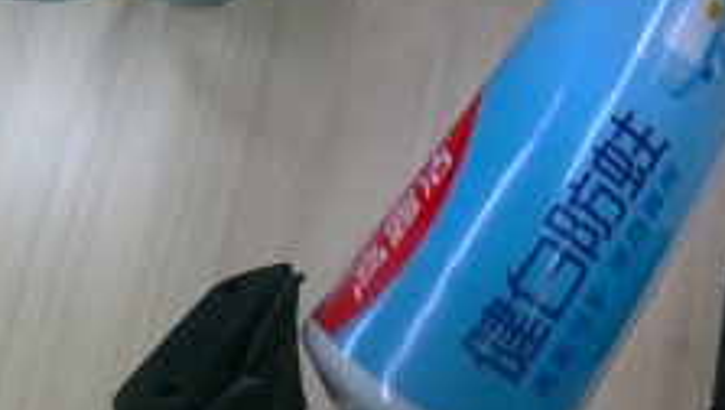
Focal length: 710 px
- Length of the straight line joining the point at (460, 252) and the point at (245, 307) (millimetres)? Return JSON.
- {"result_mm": 30}
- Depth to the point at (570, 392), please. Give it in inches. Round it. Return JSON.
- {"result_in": 3}
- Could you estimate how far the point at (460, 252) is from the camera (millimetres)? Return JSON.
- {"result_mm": 69}
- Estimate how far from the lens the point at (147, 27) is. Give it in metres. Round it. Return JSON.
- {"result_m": 0.27}
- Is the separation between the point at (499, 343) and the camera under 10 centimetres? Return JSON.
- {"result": true}
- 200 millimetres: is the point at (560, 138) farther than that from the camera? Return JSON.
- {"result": false}
